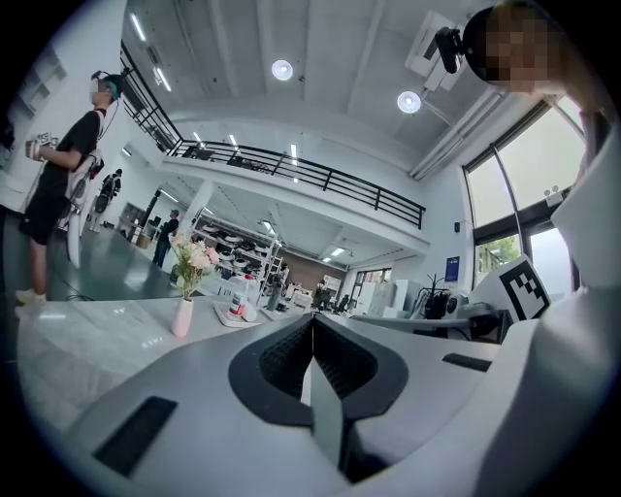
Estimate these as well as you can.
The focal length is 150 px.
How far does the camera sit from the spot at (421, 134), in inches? 115.0 in
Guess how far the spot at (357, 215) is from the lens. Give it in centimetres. 290.3 cm
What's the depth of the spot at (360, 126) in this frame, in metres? 3.520 m
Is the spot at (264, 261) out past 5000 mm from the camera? no
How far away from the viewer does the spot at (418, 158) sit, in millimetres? 3468 mm
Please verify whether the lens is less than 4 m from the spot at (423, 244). yes
